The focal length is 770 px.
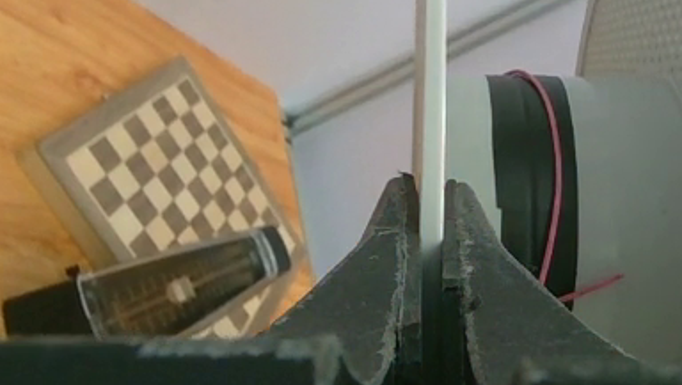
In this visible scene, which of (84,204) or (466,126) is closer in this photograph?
(466,126)

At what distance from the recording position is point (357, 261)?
0.344 ft

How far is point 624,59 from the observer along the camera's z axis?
0.671 feet

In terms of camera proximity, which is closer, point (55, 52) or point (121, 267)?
point (121, 267)

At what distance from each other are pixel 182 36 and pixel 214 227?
27.9cm

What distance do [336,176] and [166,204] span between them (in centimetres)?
41.5

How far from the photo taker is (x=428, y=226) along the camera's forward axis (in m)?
0.12

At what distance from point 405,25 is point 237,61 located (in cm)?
23.6

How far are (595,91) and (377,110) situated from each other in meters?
0.97

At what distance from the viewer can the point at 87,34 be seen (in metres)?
0.81

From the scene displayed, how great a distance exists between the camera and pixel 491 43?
3.514 ft

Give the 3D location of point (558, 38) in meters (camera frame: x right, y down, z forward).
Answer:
(0.300, -0.212, 1.018)

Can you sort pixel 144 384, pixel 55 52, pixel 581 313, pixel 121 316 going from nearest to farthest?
pixel 144 384 < pixel 581 313 < pixel 121 316 < pixel 55 52

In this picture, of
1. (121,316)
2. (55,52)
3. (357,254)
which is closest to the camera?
(357,254)

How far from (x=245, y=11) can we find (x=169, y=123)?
0.690ft

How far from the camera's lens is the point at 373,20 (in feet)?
3.38

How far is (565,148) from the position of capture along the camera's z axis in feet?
0.56

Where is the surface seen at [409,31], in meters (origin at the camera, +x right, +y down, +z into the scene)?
(0.098, -0.228, 1.068)

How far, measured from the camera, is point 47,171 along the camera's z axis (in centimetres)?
66.9

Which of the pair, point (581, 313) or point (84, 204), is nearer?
point (581, 313)

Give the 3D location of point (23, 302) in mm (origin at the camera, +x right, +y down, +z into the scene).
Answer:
(-227, 78, 601)

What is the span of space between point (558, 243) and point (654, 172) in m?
0.03

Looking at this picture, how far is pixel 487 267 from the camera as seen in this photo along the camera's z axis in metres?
0.10
